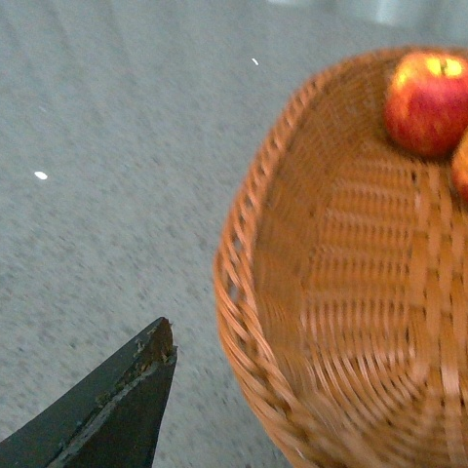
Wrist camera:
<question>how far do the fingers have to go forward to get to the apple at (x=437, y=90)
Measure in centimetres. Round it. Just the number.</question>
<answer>19</answer>
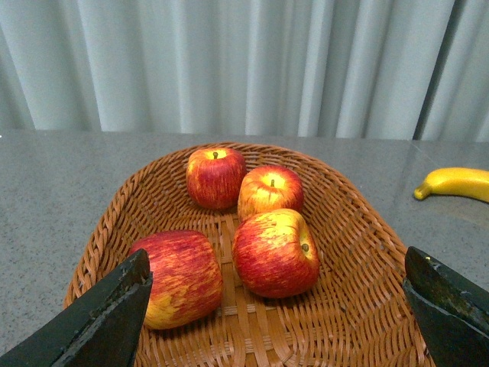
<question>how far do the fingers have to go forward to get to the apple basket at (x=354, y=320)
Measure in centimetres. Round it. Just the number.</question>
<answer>7</answer>
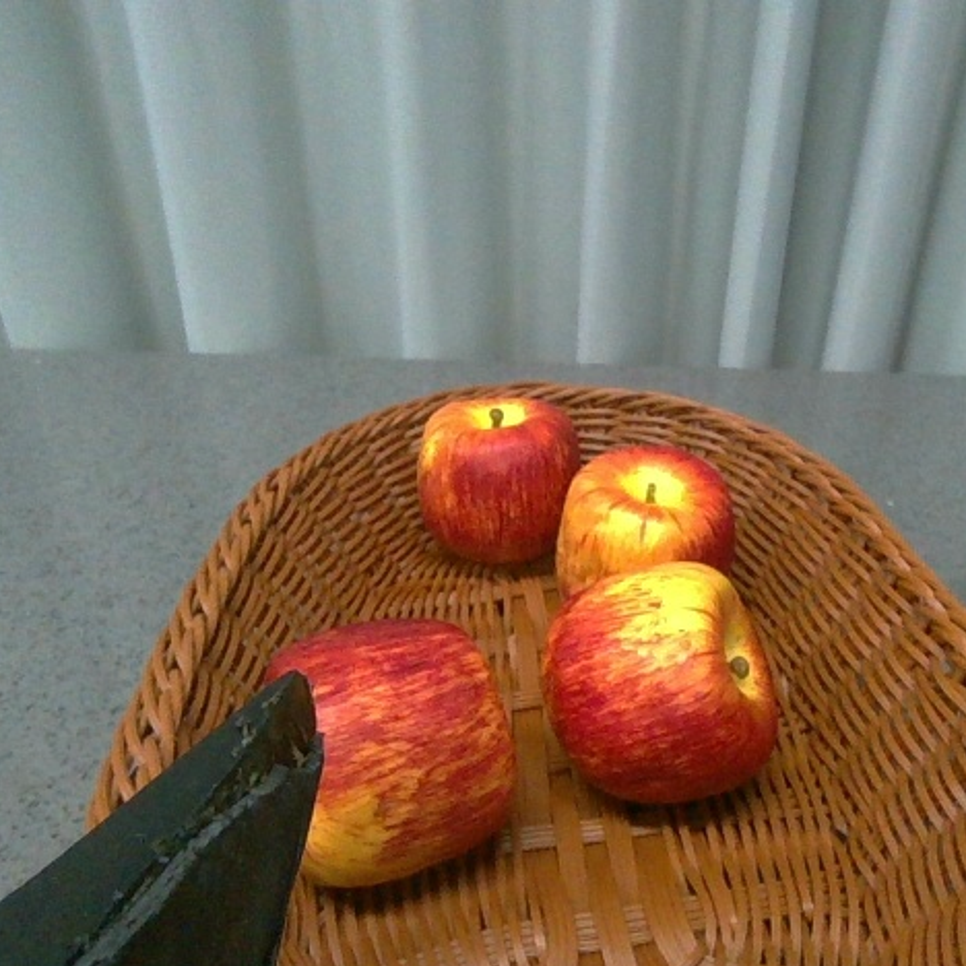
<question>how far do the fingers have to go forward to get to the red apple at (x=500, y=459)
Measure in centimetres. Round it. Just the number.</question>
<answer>21</answer>
